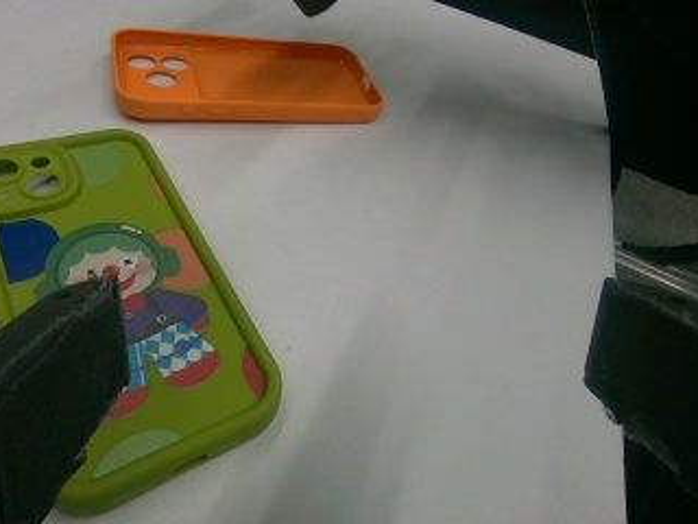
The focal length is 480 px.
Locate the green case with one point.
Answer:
(125, 304)

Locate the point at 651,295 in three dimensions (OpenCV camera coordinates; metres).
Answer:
(0.047, 0.005, 0.077)

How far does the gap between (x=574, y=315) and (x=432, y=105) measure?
16.5 centimetres

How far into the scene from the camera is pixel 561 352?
0.701 feet

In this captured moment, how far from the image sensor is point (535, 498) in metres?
0.168

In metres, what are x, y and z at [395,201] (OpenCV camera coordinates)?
(0.024, -0.031, 0.248)

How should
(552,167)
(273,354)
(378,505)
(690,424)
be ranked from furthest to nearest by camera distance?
(552,167) > (273,354) > (378,505) > (690,424)

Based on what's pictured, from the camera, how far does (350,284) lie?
205 mm

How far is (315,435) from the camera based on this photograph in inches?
6.28

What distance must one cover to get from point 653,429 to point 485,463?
105mm

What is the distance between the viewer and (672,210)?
5.227 ft

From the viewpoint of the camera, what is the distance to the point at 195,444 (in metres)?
0.135

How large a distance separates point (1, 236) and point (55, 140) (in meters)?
0.055

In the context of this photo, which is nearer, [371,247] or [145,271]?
[145,271]

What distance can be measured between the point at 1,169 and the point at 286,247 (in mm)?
122

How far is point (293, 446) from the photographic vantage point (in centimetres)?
15.5

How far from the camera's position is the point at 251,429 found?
14.6 centimetres

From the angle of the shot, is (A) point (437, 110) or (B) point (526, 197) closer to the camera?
(B) point (526, 197)
